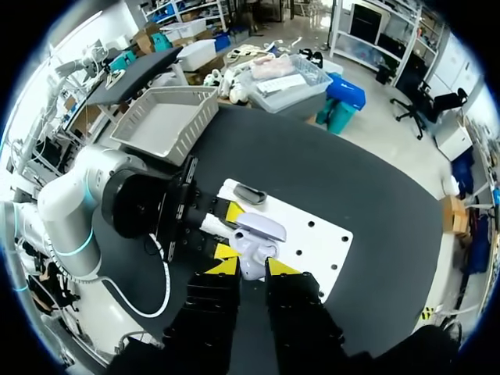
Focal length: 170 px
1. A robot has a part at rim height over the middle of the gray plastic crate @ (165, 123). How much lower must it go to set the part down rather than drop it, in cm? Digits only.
7.9
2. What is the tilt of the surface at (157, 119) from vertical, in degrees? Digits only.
89
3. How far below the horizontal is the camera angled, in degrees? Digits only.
68
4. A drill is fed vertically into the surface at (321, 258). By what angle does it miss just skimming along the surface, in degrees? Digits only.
90
